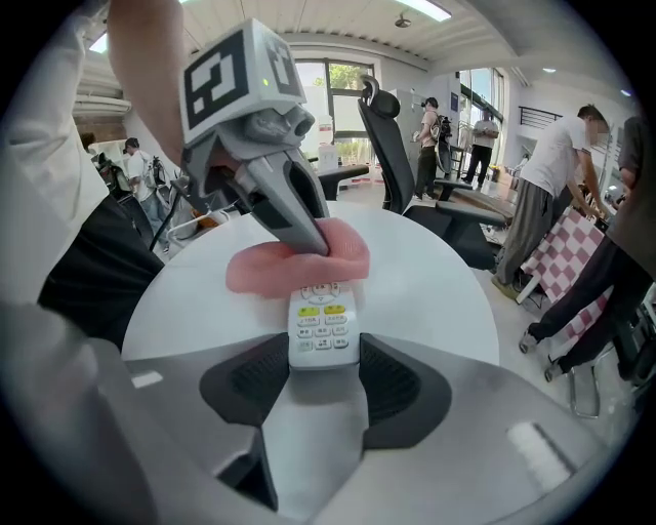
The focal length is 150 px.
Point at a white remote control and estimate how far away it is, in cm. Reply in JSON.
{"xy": [323, 322], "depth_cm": 10.0}
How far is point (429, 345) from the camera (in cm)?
10.7
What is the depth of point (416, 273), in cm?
17.4
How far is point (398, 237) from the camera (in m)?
0.233
